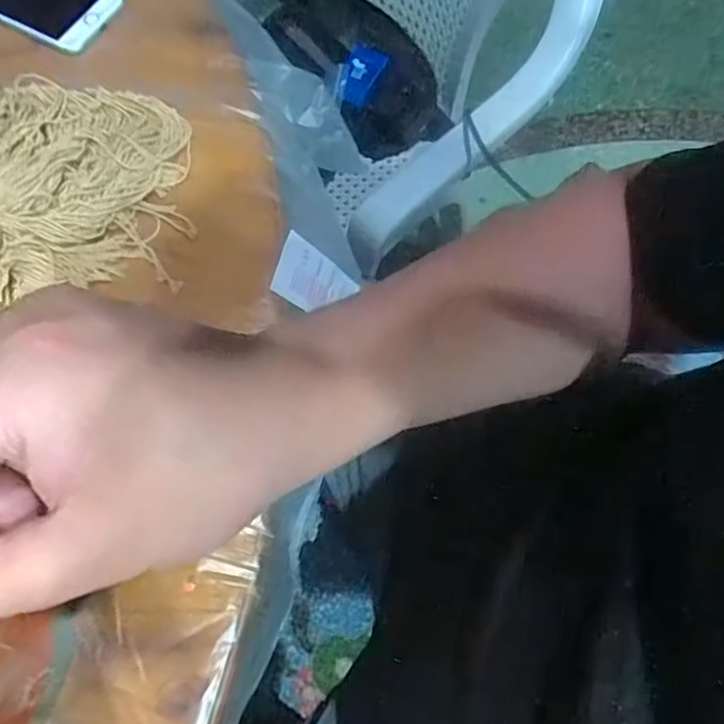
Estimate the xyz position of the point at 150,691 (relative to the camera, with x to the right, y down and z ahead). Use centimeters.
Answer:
(-10.3, 16.0, 31.8)

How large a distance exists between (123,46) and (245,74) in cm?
9.6

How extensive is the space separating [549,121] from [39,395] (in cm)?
134.0

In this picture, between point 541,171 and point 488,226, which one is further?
point 541,171

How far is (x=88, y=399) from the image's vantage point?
17.0 centimetres

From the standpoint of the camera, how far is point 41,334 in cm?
16.9

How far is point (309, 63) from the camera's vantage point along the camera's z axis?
88.0 centimetres

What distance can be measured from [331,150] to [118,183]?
0.578ft

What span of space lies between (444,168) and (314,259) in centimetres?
40.7

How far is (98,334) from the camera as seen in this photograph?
17.6cm

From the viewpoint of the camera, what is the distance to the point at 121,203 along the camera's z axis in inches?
15.37

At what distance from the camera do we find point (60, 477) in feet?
0.571

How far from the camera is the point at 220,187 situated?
40.4 cm

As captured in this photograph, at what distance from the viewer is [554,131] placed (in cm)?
130.0

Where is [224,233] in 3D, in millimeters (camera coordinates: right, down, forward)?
(-88, -85, 398)

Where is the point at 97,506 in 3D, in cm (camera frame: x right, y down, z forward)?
(-7.5, 4.0, 18.1)

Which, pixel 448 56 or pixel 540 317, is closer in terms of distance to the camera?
pixel 540 317

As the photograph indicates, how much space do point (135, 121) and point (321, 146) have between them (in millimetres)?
142

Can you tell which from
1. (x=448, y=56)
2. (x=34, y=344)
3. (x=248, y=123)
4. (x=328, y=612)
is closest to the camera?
(x=34, y=344)

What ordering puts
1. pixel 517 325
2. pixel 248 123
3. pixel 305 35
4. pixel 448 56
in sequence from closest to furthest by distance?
pixel 517 325 → pixel 248 123 → pixel 448 56 → pixel 305 35

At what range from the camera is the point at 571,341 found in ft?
0.996

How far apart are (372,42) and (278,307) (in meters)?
0.620

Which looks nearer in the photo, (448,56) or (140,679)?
(140,679)
